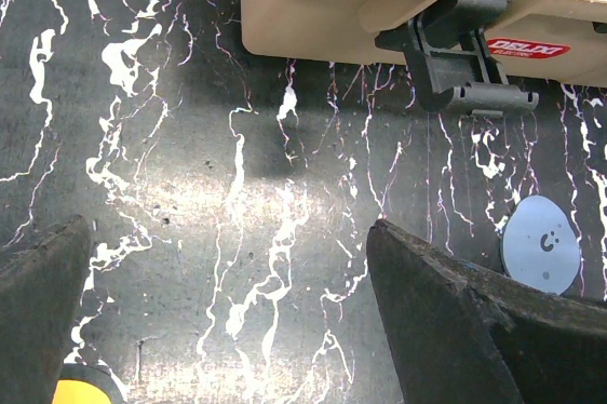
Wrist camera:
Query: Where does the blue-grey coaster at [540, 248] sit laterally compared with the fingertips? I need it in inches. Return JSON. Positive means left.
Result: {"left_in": -10}
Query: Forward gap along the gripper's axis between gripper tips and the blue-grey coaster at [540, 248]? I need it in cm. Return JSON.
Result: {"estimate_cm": 12}
